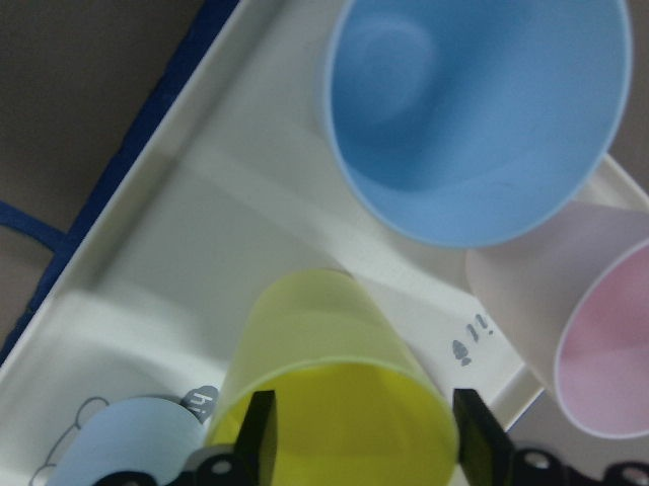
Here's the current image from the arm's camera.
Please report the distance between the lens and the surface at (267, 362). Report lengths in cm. 13.7 cm.
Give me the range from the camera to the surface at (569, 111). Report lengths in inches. 5.0 in.
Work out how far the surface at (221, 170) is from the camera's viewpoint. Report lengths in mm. 181 mm.
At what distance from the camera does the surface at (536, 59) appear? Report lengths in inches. 5.4 in.
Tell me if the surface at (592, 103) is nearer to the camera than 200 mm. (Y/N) Y.
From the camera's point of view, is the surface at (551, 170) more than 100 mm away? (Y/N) Y.
